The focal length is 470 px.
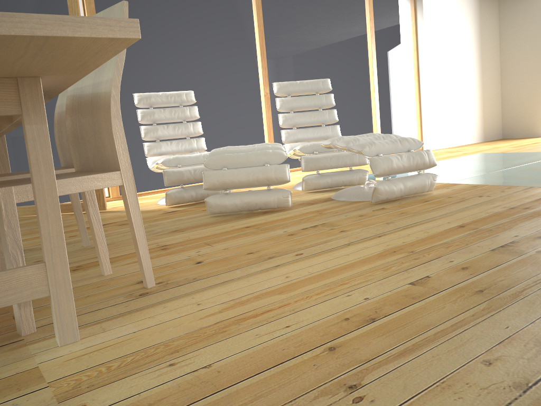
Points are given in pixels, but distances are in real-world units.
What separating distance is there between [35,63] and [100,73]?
25.8 inches

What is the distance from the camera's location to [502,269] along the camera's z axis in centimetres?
156

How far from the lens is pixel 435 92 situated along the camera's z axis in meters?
7.09

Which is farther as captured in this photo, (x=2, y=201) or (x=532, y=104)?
(x=532, y=104)

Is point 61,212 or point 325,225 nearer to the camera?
point 325,225

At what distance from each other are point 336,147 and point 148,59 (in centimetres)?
238

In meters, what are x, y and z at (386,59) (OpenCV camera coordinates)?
(1.65, -1.84, 6.65)

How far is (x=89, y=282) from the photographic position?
73.0 inches

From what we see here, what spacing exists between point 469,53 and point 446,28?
27.5 inches

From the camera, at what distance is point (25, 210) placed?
152 inches

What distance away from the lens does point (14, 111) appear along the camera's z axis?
1188mm

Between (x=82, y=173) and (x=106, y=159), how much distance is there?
11cm

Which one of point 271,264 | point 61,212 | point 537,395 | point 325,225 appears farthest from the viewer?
point 61,212

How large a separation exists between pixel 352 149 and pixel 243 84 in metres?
2.53

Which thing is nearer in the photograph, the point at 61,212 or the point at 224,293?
the point at 224,293

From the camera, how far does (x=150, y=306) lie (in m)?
1.52

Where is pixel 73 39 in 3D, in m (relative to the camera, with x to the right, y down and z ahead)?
(-0.35, -0.26, 0.83)

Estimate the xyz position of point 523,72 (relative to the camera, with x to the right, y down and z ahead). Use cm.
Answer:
(424, -195, 784)

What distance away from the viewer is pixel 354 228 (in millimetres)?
2360

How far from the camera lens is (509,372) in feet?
3.11

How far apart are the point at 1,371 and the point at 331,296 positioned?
91cm

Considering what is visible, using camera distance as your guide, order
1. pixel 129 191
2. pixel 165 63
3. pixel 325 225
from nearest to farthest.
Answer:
pixel 129 191 → pixel 325 225 → pixel 165 63

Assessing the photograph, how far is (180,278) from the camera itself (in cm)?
179
